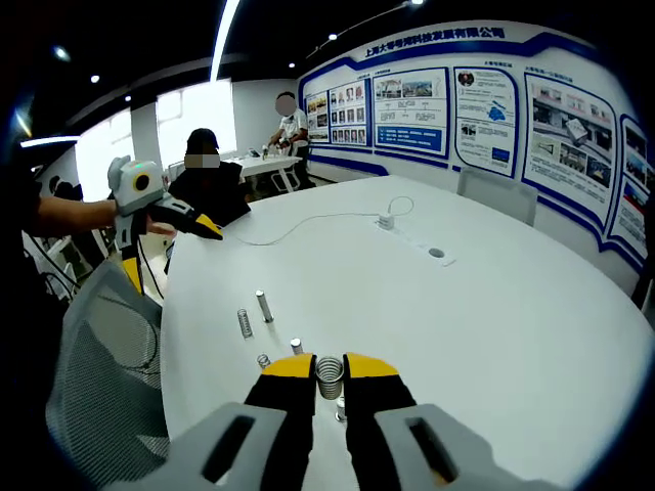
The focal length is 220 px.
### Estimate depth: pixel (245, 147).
391.7 cm

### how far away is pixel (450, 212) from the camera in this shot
69.5 cm

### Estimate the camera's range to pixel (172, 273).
43.8 cm

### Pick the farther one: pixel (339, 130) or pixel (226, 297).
pixel (339, 130)

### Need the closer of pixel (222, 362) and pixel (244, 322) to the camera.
pixel (222, 362)

